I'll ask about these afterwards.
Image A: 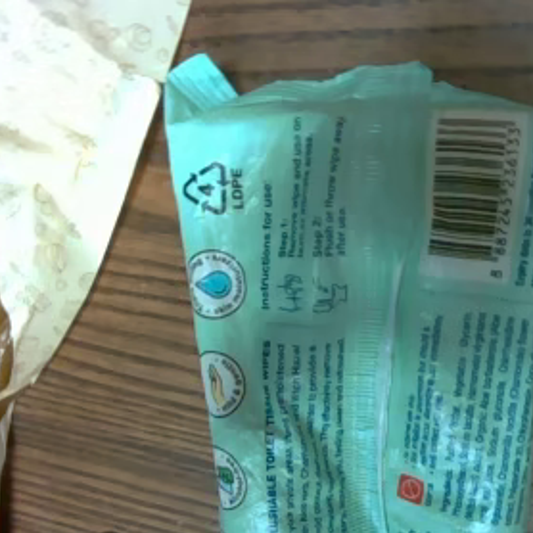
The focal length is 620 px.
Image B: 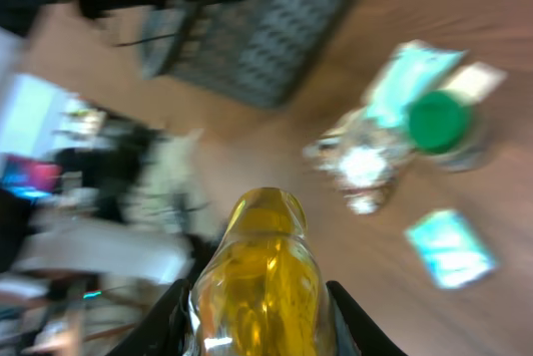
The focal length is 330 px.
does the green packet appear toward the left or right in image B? Right
